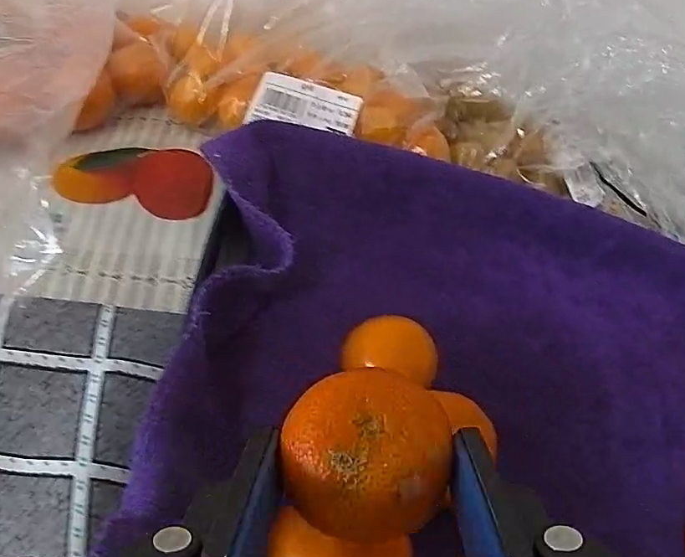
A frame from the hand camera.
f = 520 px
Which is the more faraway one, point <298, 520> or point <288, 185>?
Point <288, 185>
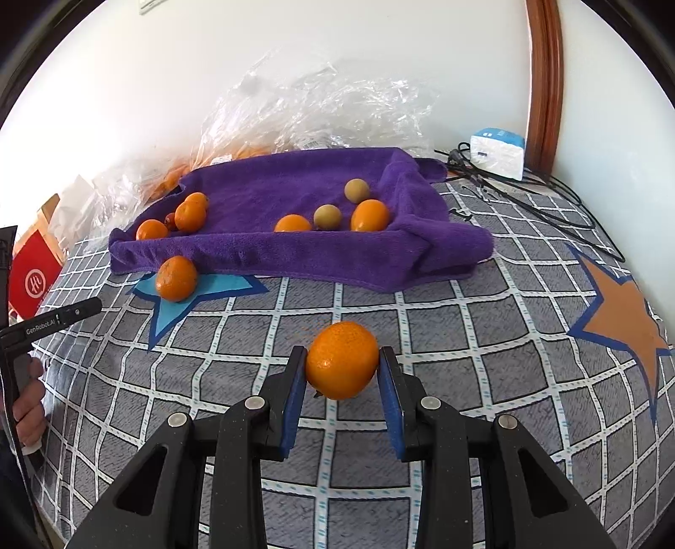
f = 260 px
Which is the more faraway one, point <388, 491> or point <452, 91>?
Point <452, 91>
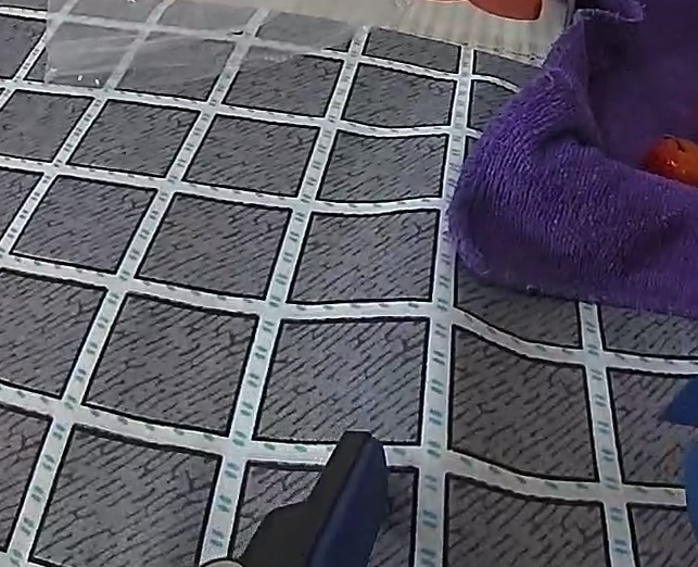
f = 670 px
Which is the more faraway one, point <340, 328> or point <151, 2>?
Point <151, 2>
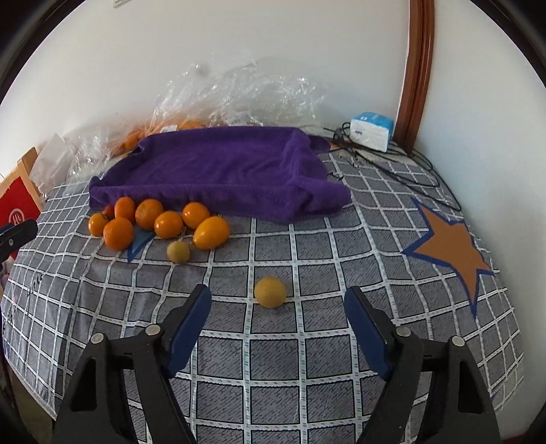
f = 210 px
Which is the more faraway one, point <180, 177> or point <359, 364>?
Point <180, 177>
